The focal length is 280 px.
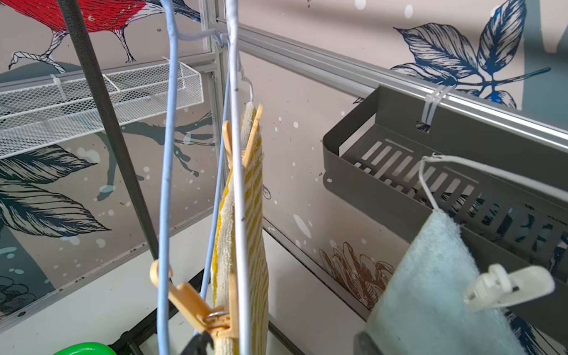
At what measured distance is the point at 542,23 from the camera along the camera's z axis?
0.277 meters

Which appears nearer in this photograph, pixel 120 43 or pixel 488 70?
pixel 488 70

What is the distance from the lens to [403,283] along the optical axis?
0.242 m

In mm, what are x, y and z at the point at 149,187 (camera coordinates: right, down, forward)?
(-325, 23, 668)

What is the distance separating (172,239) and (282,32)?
19.55 inches

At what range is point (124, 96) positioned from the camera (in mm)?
507

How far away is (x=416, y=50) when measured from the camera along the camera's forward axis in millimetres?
364

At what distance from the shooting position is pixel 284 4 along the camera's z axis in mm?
476

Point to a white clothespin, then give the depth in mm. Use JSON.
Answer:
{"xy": [510, 287], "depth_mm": 147}

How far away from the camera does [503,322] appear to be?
16.0 centimetres

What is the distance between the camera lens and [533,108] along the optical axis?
0.302 m

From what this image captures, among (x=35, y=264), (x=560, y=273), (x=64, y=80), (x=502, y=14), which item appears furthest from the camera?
(x=35, y=264)

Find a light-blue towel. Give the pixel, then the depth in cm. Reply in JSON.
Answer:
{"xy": [444, 307], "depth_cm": 20.3}

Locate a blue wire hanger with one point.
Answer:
(167, 158)

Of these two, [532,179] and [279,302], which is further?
[279,302]

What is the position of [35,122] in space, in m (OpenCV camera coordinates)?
(-0.386, -0.079, 0.431)

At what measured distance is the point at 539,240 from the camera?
257 millimetres

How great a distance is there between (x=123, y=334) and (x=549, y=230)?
0.612 metres

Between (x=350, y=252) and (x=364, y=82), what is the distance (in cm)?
33.8

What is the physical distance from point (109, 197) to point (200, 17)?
41.0 centimetres
